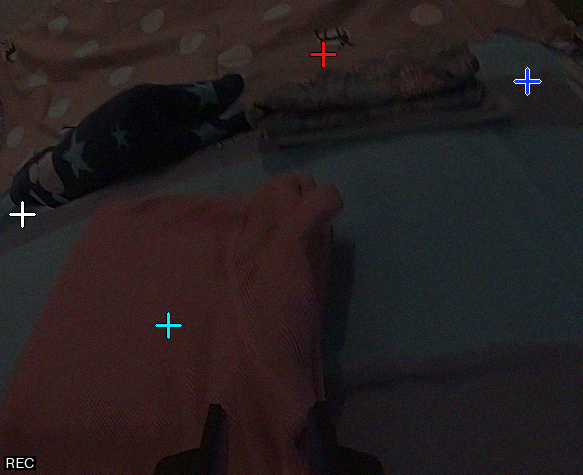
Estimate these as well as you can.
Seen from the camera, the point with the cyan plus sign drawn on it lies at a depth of 222mm.
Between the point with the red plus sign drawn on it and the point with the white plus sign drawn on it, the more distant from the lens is the point with the red plus sign drawn on it.
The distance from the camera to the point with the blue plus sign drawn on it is 489mm.
